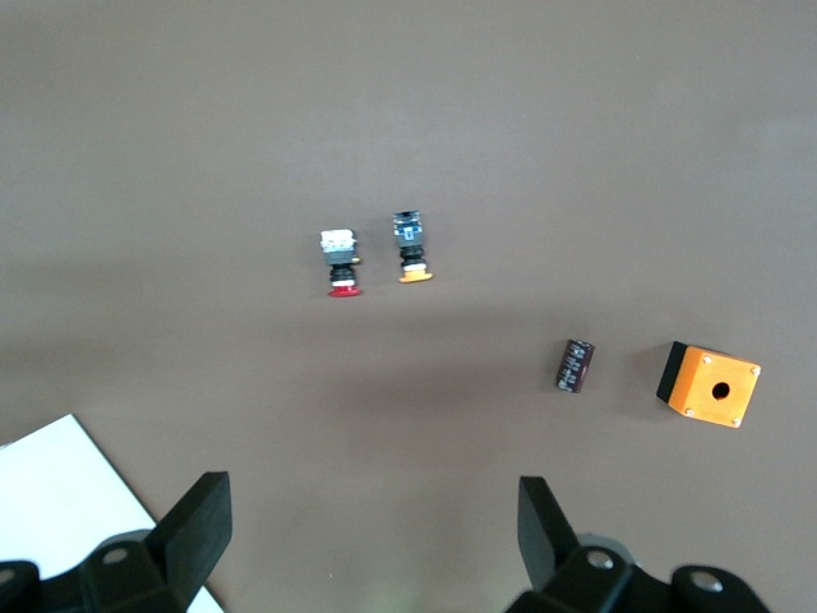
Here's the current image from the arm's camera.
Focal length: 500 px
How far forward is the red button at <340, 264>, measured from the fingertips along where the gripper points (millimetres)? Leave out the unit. 428
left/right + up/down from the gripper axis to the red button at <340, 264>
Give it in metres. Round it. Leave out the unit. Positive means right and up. -0.07, 0.06
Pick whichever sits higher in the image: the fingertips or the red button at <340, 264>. the red button at <340, 264>
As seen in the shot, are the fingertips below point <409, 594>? no
